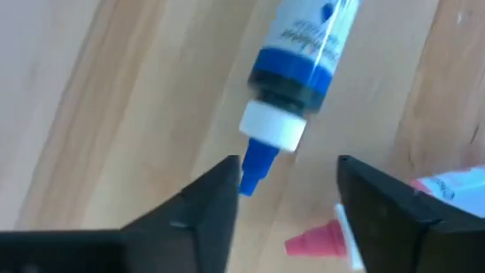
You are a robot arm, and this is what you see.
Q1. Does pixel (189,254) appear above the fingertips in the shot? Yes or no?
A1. No

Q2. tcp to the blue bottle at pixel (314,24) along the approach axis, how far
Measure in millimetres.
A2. 27

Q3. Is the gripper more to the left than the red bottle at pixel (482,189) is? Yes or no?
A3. Yes

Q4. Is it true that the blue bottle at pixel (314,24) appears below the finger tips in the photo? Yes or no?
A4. No

